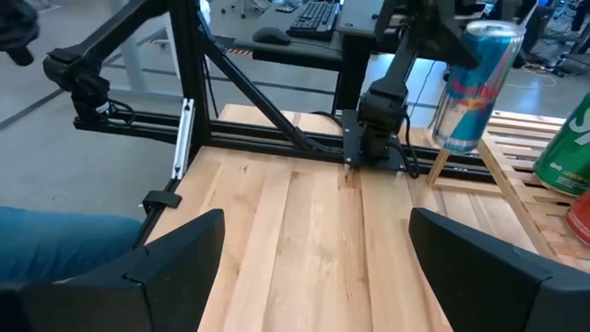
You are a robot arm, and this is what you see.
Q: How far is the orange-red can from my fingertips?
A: 32.5 centimeters.
